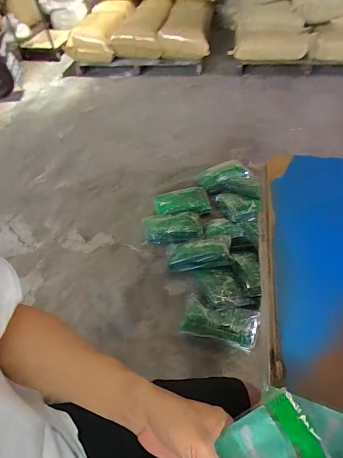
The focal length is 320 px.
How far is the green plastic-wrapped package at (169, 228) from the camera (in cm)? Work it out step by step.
Edges: (143, 233), (203, 226)
Real size ≈ 27.6 cm
Size in the image = √((203 − 143)² + (233 − 226)²) = 60 px
Depth = focal length × real size ÷ size in the image = 320 × 27.6 ÷ 60 = 147.2 cm
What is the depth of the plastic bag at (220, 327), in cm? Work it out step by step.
Edges: (184, 314), (257, 332)
Real size ≈ 27.2 cm
Size in the image = √((257 − 184)² + (332 − 314)²) = 75 px
Depth = focal length × real size ÷ size in the image = 320 × 27.2 ÷ 75 = 116.1 cm
